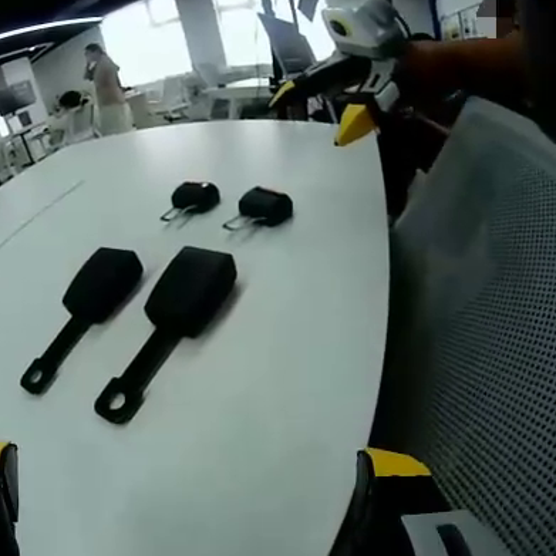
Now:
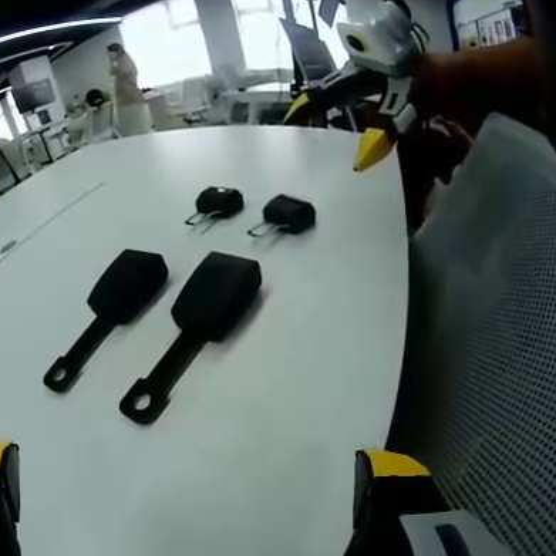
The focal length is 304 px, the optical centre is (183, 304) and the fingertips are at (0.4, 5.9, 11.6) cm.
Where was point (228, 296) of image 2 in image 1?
[202, 291]
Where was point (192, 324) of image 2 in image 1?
[166, 320]
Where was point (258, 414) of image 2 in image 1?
[235, 410]
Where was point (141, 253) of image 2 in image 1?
[115, 251]
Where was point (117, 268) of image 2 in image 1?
[91, 266]
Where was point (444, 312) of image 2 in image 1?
[427, 302]
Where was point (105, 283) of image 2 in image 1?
[80, 282]
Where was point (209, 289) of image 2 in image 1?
[183, 284]
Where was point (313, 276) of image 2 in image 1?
[291, 269]
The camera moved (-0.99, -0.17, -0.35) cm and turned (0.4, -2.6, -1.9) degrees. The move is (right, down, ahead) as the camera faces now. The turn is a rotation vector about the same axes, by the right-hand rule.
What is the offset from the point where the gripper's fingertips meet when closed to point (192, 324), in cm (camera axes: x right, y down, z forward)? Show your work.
In image 1: (166, 320)
Lens distortion: small
With the camera's turn undone = (166, 320) rotated by (-0.4, 2.6, 1.9) degrees = (179, 322)
Parallax in x = 179 - 192 = -13 px
Pixels from centre = 179 - 183 = -4 px
Depth = (focal length * move right - pixels from centre * move ahead) / parallax = (304 * (-0.99) - (-4) * (-0.35)) / (-13) = (-300.96 - 1.4) / (-13) = -302.36 / (-13) = 23.3 cm
Right of the camera = (x - centre x) * depth / focal length = (192 - 183) * 23.3 / 304 = 0.7 cm
Down from the camera = (y - centre y) * depth / focal length = (324 - 304) * 23.3 / 304 = 1.5 cm
From the fingertips = (right, down, depth) - fingertips = (0.7, 1.5, 23.3) - (0.4, 5.9, 11.6) = (0.3, -4.4, 11.7) cm
Would the fingertips close on that exact spot? no
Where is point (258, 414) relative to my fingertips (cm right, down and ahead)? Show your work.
In image 1: (235, 410)
Lens distortion: too large to triangulate
Estimated depth: about 18.6 cm
Right of the camera: about 4.9 cm
Down from the camera: about 7.2 cm
From the fingertips = (right, down, depth) - fingertips = (4.9, 7.2, 18.6) - (0.4, 5.9, 11.6) = (4.5, 1.3, 7.0) cm
Would the fingertips close on that exact spot? no
